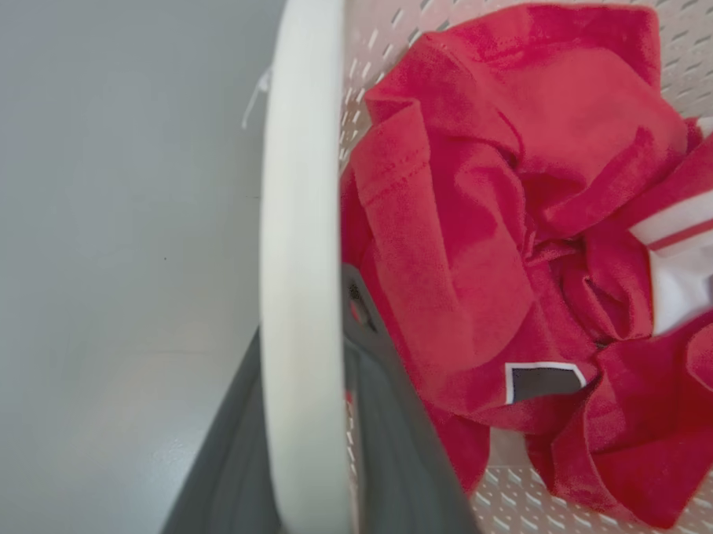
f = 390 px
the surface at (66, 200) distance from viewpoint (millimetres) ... 200
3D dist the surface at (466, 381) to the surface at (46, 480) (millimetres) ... 246
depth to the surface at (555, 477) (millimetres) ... 179
